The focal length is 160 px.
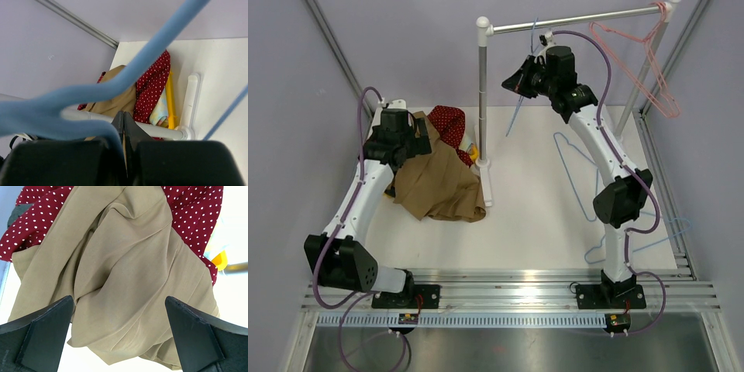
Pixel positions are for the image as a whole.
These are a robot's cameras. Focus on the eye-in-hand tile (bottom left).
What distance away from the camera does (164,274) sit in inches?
8.47

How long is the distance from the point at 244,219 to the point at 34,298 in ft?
1.548

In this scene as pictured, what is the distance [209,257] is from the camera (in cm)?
28.7

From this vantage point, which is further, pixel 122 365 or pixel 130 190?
pixel 122 365

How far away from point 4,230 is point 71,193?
0.845ft

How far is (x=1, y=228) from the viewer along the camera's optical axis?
37.1 centimetres

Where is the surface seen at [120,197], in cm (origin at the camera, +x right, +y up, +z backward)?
(-0.6, 12.3, -23.8)

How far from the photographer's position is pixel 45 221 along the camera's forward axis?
0.762 feet

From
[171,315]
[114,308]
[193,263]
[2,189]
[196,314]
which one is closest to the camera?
[196,314]

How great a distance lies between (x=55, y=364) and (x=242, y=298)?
16.35 inches

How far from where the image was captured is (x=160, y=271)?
0.704ft

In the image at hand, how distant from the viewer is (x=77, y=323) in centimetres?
21.6

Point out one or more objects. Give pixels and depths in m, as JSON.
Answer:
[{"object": "skirt", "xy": [126, 274], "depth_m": 0.203}]

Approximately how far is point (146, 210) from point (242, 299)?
0.313 meters

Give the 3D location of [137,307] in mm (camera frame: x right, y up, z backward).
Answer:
(17, -38, -210)

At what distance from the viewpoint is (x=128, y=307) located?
20.8 cm

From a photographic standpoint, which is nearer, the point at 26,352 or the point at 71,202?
the point at 26,352

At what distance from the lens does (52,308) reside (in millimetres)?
109
